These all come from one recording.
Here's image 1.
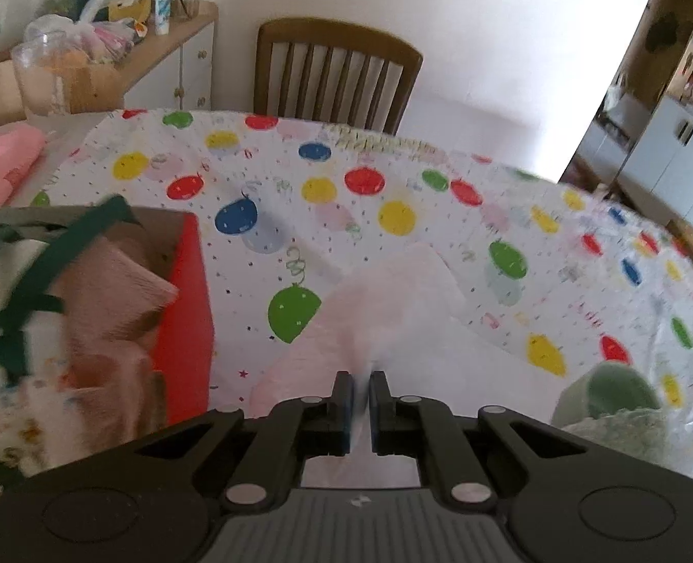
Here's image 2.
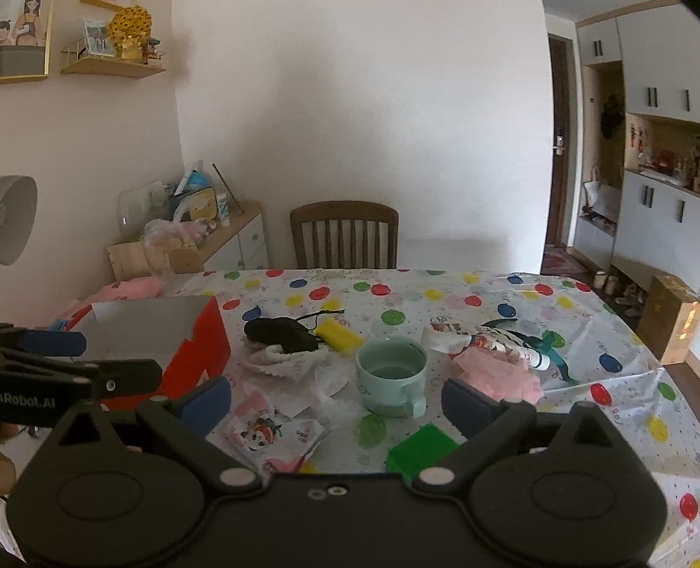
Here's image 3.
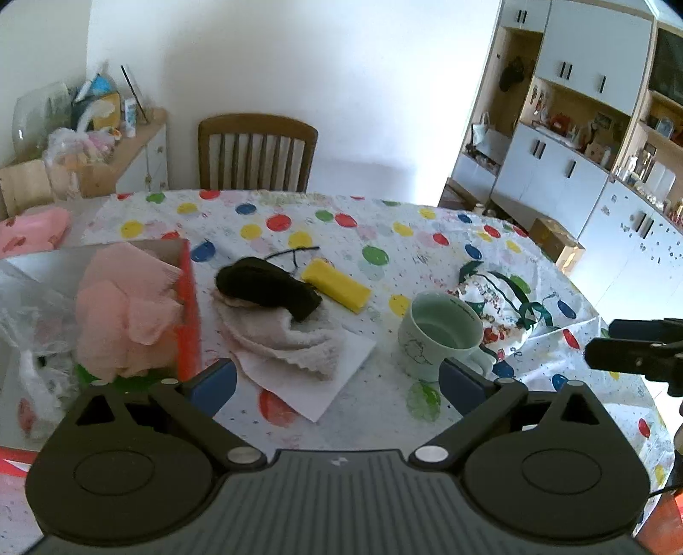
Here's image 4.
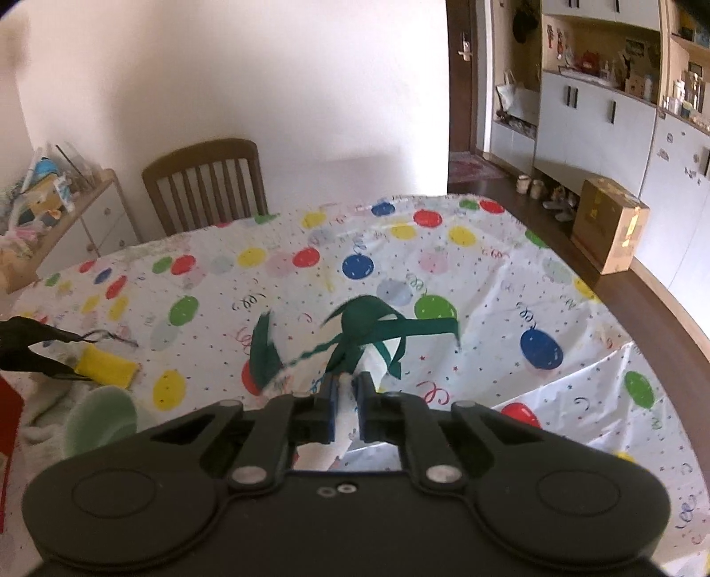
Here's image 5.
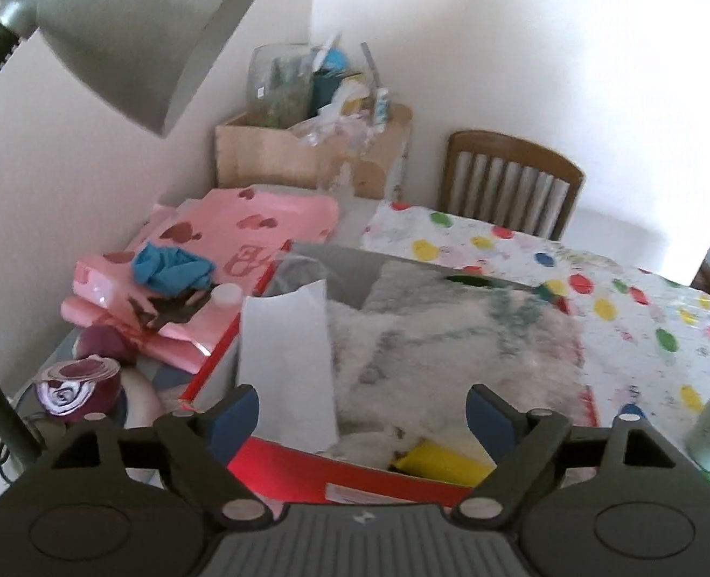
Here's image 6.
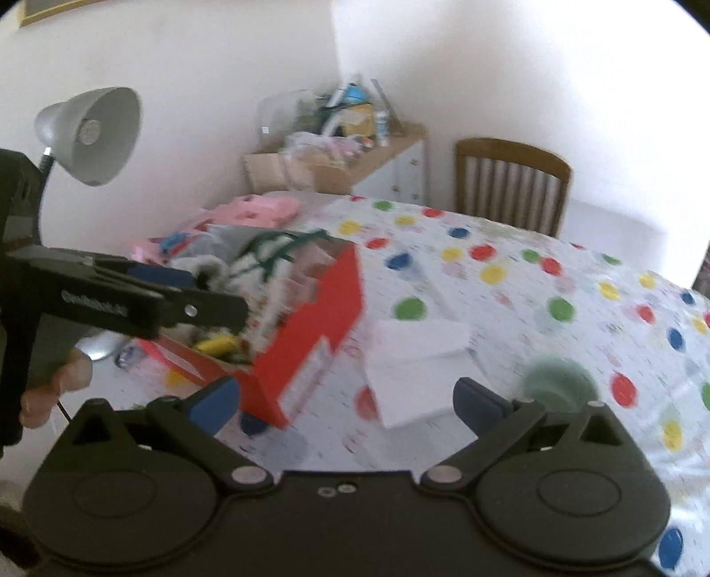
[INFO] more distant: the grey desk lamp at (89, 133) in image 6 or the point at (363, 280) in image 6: the point at (363, 280) in image 6
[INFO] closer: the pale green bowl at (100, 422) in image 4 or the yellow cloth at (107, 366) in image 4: the pale green bowl
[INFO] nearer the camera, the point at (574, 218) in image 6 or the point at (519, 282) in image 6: the point at (519, 282) in image 6
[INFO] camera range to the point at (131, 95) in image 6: 30.0 centimetres
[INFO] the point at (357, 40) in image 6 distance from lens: 99.0 centimetres
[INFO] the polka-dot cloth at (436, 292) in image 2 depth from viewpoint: 67.5 centimetres
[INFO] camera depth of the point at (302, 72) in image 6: 95.1 centimetres
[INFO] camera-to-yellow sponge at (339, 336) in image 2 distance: 52.7 centimetres
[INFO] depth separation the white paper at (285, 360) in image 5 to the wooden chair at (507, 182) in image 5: 94.0 centimetres
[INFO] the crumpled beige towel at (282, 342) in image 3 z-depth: 30.4 centimetres
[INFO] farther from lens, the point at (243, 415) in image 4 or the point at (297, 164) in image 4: the point at (297, 164) in image 4
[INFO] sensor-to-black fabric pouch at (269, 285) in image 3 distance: 34.1 centimetres
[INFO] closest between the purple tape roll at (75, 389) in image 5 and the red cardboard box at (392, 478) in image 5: the red cardboard box
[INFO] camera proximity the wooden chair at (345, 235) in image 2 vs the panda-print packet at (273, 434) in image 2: the panda-print packet
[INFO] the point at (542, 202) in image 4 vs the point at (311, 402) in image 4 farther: the point at (542, 202) in image 4
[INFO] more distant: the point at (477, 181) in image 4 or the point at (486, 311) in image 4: the point at (477, 181) in image 4
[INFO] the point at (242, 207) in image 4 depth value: 108.6 centimetres
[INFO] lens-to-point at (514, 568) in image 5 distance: 4.1 centimetres
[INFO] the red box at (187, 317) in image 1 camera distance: 16.3 centimetres
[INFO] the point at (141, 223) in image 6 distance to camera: 65.5 centimetres
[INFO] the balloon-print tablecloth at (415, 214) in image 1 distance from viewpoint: 38.0 centimetres
